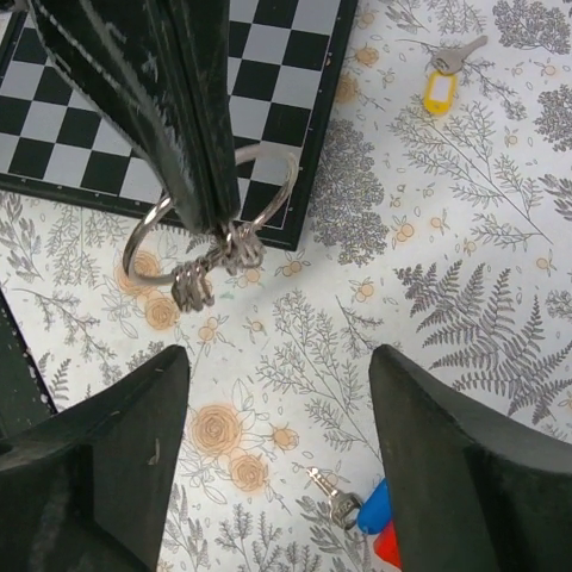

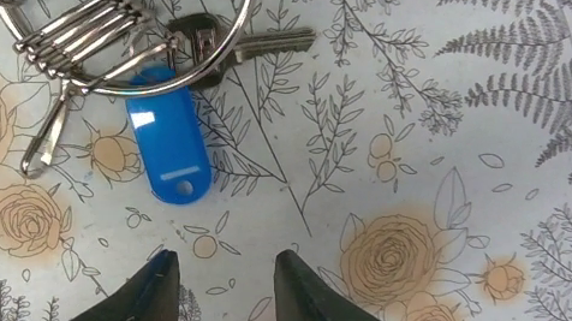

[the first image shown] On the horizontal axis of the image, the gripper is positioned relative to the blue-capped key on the left.
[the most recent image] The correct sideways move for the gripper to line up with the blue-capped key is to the left.
